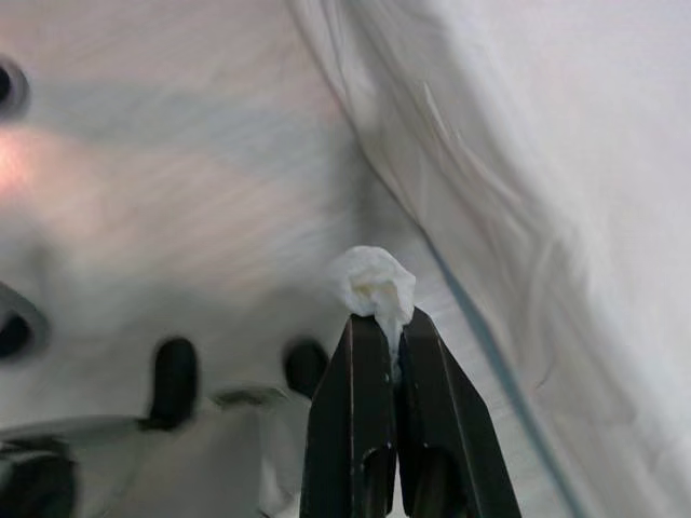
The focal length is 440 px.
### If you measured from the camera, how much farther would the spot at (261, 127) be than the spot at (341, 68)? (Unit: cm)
Approx. 16.2 centimeters.

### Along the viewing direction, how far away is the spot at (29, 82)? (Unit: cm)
Approx. 75.8 centimeters.

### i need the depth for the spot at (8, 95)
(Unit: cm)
Approx. 75.0 centimeters.

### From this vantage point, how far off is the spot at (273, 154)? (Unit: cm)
Approx. 70.2 centimeters.

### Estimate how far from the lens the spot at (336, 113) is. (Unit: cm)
Approx. 69.6 centimeters.

